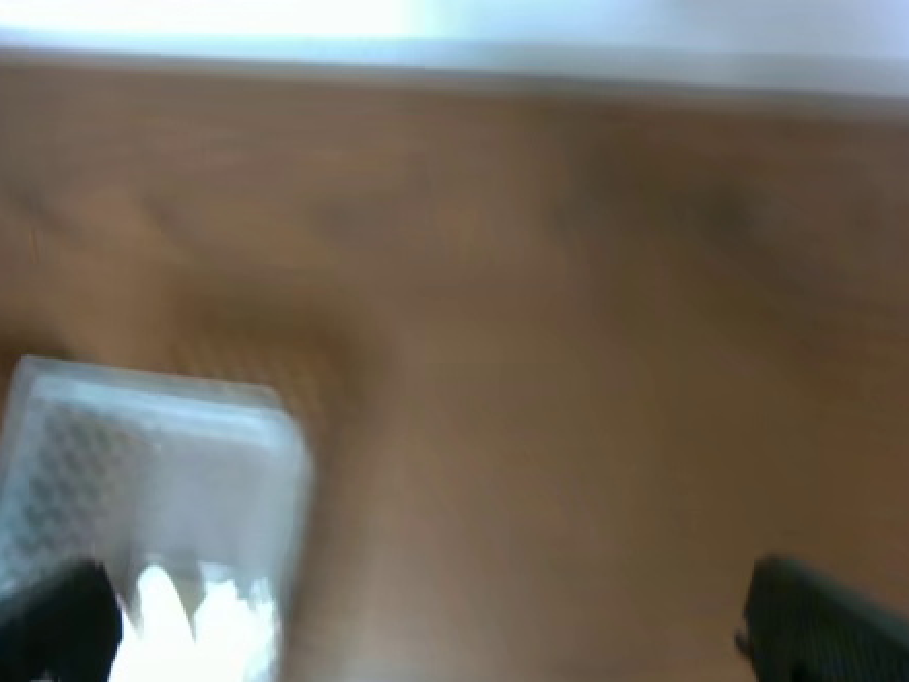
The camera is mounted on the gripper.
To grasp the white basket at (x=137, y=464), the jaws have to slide left.
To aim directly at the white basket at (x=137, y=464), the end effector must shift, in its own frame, down.
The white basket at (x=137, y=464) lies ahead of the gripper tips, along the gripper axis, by 0.252 meters.
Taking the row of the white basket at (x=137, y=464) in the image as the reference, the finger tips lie below it.
